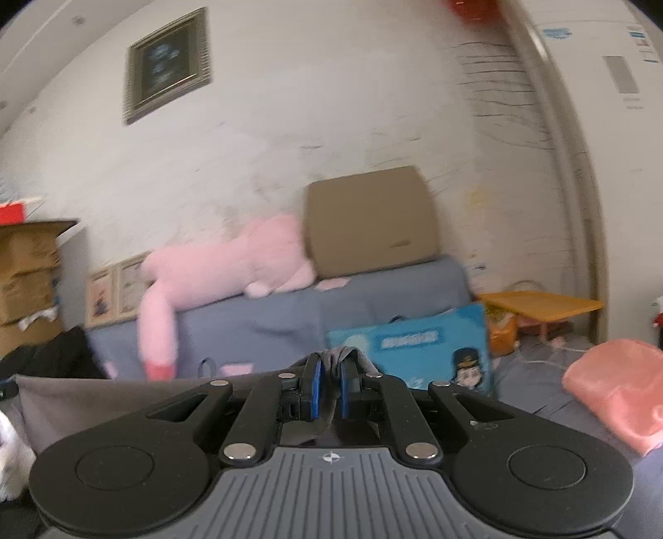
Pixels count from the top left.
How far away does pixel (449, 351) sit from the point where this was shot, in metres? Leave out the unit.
0.715
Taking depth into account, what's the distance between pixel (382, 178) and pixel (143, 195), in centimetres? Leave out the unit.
94.7
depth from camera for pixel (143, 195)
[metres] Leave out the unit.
1.061
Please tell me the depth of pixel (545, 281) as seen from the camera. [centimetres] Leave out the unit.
94.0
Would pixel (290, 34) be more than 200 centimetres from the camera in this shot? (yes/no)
no
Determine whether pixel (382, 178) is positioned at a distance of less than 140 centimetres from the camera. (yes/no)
yes
